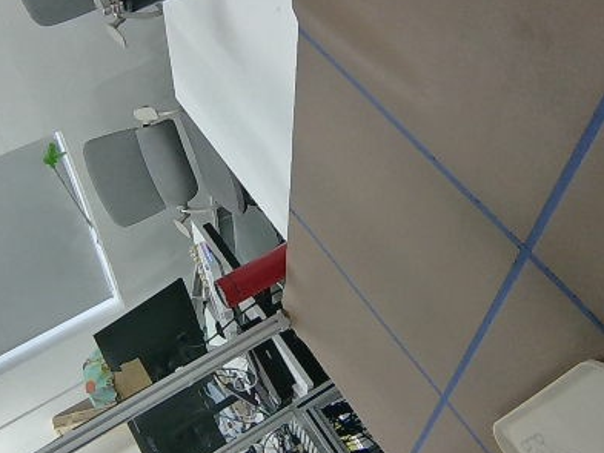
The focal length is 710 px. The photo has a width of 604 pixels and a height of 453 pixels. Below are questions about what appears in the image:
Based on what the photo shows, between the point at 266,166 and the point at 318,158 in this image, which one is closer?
the point at 318,158

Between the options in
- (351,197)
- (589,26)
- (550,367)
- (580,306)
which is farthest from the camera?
(351,197)

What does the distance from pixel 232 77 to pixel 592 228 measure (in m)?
0.978

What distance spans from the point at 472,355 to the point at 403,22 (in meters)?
0.440

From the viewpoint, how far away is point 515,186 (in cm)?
68.8

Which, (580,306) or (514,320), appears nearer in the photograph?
(580,306)

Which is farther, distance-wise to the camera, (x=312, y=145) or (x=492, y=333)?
(x=312, y=145)

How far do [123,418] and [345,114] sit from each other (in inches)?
32.99

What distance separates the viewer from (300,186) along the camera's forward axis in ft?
3.751

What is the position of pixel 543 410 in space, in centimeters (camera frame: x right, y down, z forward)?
(27.2, 20.8, 83.9)

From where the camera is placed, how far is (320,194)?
1.093 meters

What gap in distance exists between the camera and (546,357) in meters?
0.783

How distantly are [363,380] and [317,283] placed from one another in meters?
0.199

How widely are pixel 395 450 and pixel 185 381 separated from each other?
0.433 meters

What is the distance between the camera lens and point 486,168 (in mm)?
712

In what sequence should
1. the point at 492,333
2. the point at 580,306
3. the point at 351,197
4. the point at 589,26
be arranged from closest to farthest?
the point at 589,26 < the point at 580,306 < the point at 492,333 < the point at 351,197

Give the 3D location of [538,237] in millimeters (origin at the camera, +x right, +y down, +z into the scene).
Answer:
(226, 10, 697)

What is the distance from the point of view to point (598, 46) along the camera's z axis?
0.527 m

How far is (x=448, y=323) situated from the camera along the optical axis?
94.0 cm

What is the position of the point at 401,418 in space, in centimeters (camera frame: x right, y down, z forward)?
(16.9, 32.6, 124.9)

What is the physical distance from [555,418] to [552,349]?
0.103 m

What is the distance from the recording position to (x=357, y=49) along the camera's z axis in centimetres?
80.6

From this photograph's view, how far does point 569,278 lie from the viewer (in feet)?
2.254
